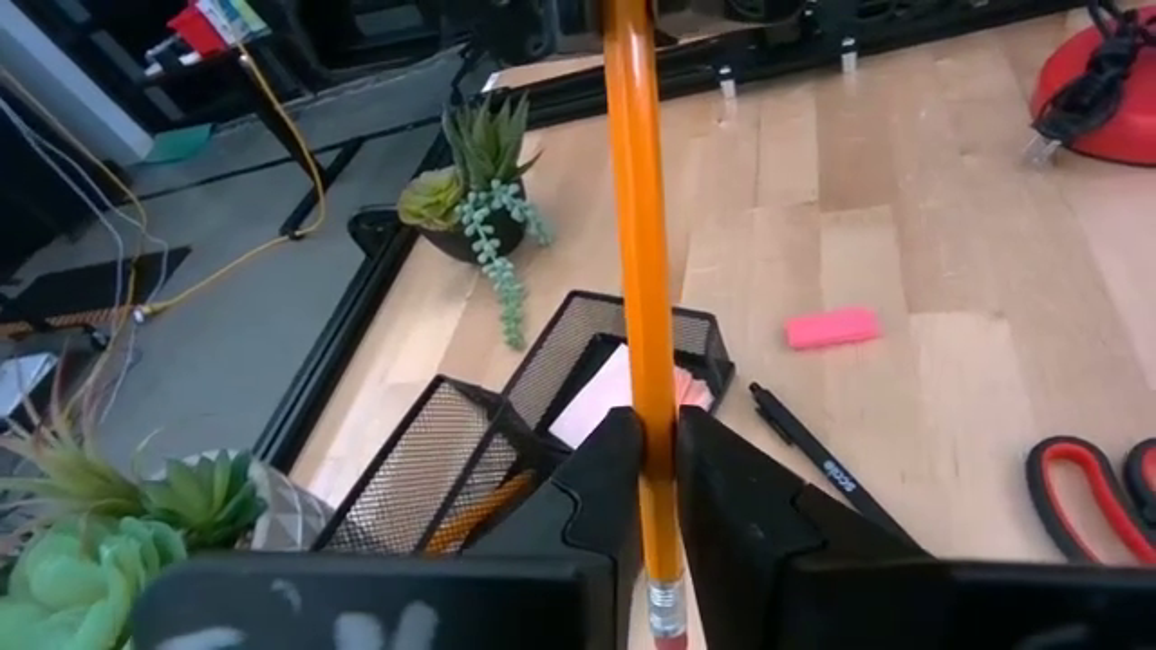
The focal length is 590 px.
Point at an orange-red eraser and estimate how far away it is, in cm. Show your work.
Position in the image: (844, 325)
Edge pixels: (786, 334), (877, 321)
Size in pixels = √((877 - 786)² + (334 - 321)²) = 92 px
True size ≈ 5.1 cm
Depth = focal length × true size / size in pixels = 590 × 5.1 / 92 = 32.7 cm
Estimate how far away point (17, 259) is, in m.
3.458
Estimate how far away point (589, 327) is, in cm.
39.7
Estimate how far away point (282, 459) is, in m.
0.439
